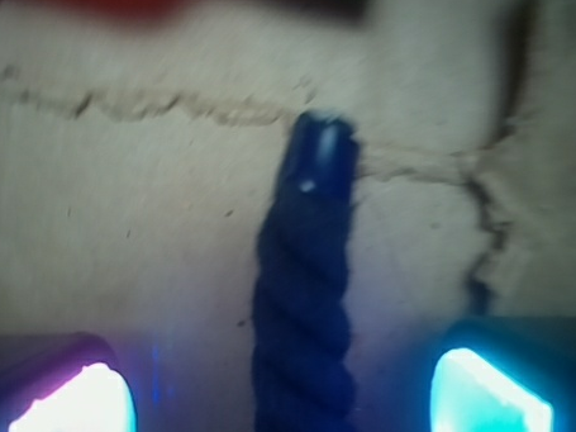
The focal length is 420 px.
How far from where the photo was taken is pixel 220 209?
0.077 metres

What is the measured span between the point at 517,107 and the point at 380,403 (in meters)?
0.062

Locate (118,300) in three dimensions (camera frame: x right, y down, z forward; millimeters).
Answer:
(-31, 16, 75)

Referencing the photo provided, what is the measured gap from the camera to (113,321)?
2.92 inches

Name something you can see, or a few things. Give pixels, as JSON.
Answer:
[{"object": "rope", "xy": [305, 335]}]

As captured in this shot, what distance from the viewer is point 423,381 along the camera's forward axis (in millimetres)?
77

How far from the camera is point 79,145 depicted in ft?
0.251

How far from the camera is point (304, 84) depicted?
8.0 centimetres

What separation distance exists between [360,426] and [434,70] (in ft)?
0.224

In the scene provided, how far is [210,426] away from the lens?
74 millimetres

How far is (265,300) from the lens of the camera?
2.83 inches

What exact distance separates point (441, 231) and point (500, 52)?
37 millimetres

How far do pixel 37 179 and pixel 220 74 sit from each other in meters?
0.040

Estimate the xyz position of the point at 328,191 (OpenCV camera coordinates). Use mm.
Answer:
(7, -4, 69)

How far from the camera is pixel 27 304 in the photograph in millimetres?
73
